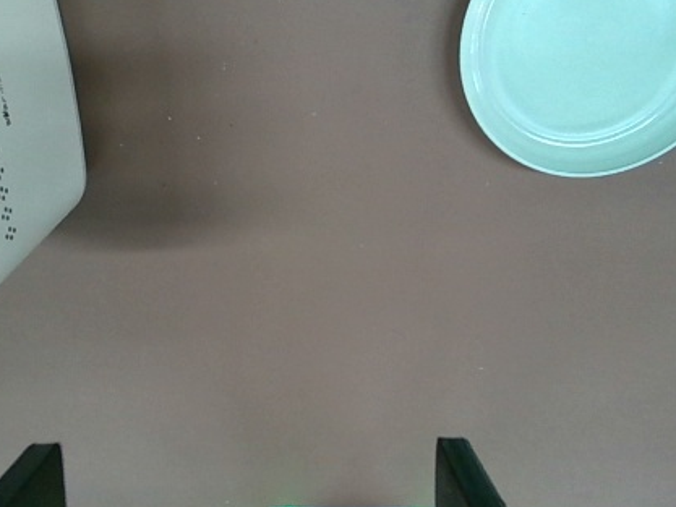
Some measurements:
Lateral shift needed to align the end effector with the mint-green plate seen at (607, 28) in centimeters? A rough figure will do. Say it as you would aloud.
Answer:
Right by twenty-four centimetres.
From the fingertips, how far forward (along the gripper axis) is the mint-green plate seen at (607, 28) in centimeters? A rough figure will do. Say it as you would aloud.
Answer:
Thirty centimetres.
